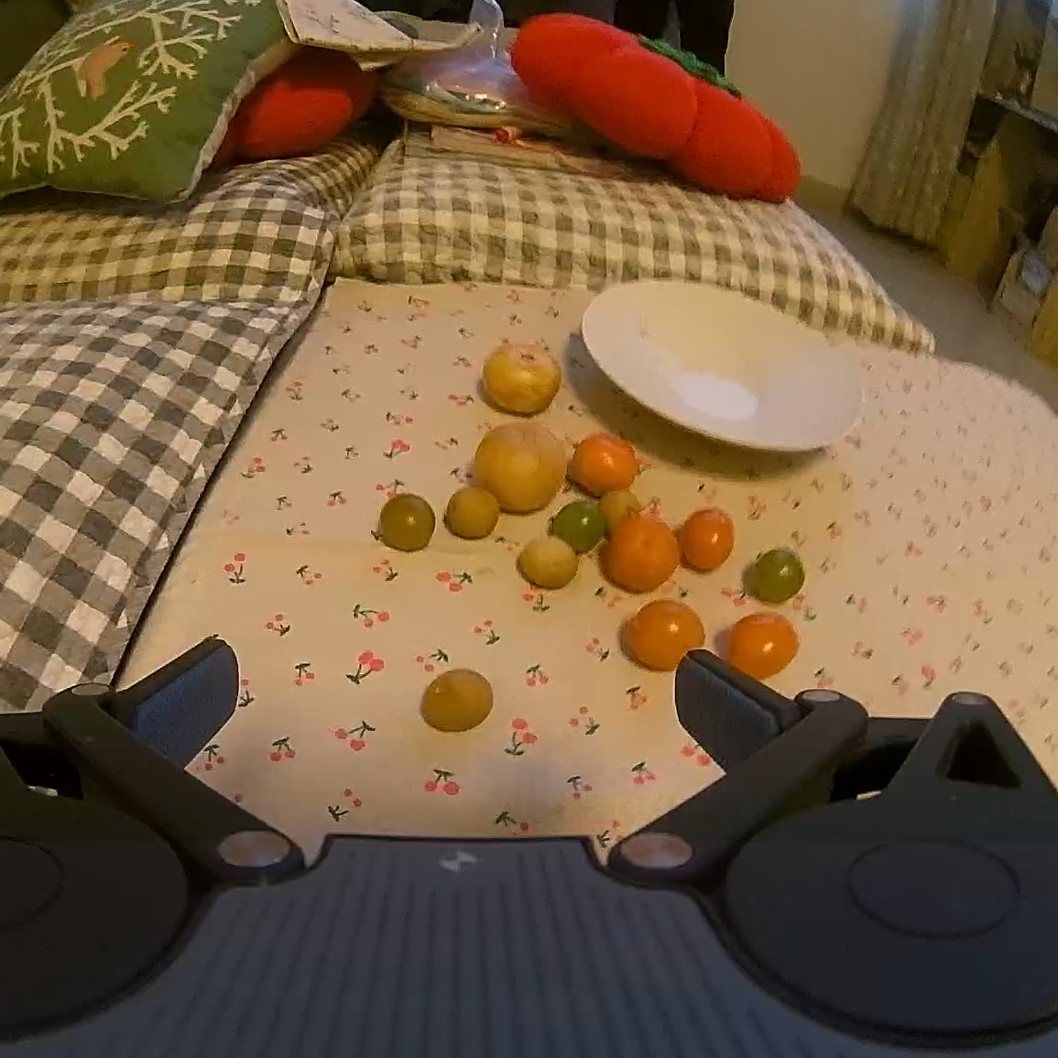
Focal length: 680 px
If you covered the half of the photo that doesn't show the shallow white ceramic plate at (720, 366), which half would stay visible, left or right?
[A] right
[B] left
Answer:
[A] right
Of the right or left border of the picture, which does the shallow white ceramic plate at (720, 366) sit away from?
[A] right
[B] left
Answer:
[B] left
